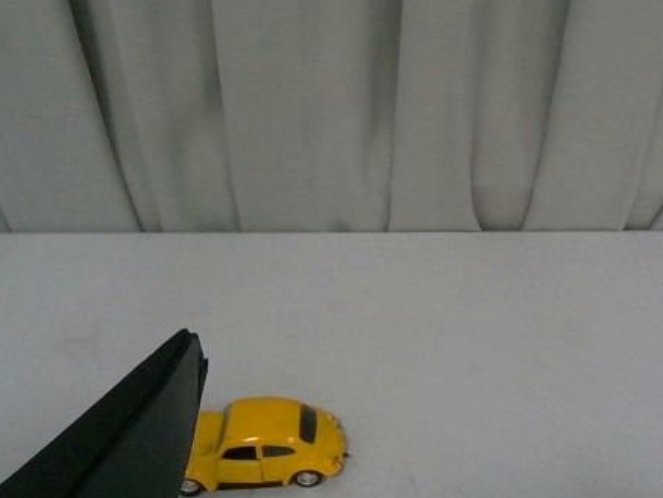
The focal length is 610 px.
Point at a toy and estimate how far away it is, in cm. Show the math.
Pixel: (261, 444)
Edges: (255, 398), (263, 486)
Span in pixels = sqrt((263 - 255)^2 + (486 - 398)^2) = 88 px
Physical span ≈ 5.0 cm
Distance from the camera = focal length * physical span / span in pixels = 610 * 5.0 / 88 = 34.7 cm
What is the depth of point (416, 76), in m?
0.474
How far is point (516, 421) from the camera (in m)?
0.406
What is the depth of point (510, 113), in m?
0.510
